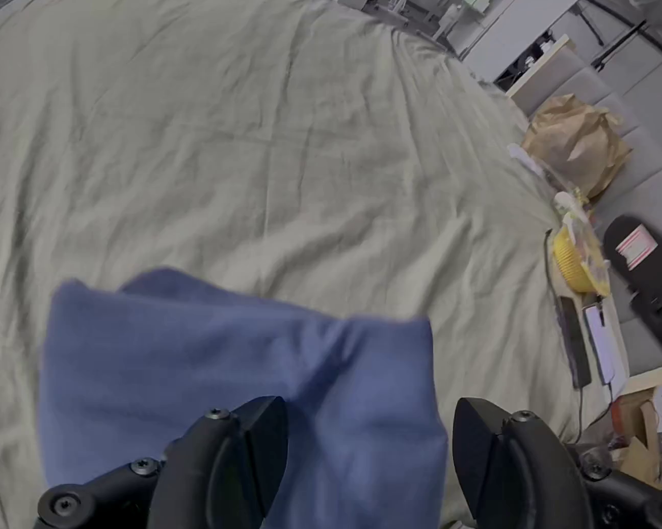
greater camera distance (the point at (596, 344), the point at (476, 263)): point at (596, 344)
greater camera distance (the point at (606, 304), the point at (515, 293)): point at (606, 304)
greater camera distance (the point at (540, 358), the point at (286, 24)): point at (286, 24)
